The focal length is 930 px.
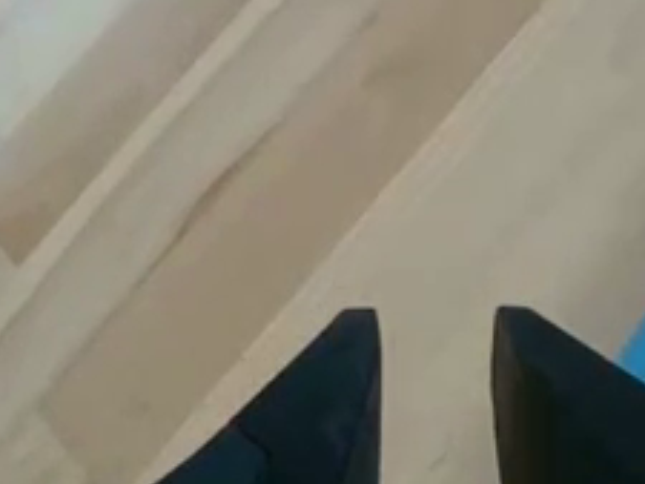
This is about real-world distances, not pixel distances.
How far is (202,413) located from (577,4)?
176 millimetres

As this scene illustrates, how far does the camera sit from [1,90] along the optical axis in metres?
0.375

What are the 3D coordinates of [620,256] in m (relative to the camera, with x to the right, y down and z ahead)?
(0.084, 0.004, 0.260)

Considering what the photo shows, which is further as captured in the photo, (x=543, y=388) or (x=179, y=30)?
(x=179, y=30)

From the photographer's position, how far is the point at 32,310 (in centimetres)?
33.0

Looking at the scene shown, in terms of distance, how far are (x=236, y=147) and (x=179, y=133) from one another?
0.99 inches

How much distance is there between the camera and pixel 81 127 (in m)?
0.352

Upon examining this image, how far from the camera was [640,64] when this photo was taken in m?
0.277

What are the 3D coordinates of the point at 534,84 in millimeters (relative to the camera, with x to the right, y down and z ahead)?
(67, -50, 288)

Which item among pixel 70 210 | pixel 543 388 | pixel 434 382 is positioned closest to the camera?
pixel 543 388

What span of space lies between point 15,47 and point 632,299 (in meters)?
0.264

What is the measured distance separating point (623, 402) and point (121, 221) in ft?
0.879

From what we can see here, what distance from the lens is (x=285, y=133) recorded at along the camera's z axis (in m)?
0.316

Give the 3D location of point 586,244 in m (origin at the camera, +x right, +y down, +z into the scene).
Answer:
(0.076, 0.001, 0.265)

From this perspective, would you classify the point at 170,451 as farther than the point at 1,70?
No

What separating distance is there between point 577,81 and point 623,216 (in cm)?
4.7

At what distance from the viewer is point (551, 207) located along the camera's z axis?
0.894ft

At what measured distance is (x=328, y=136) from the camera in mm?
310

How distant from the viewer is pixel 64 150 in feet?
1.150

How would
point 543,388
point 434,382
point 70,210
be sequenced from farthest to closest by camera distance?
point 70,210, point 434,382, point 543,388

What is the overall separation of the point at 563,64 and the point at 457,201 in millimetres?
55

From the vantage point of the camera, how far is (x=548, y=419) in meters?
0.082

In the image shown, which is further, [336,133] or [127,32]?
[127,32]
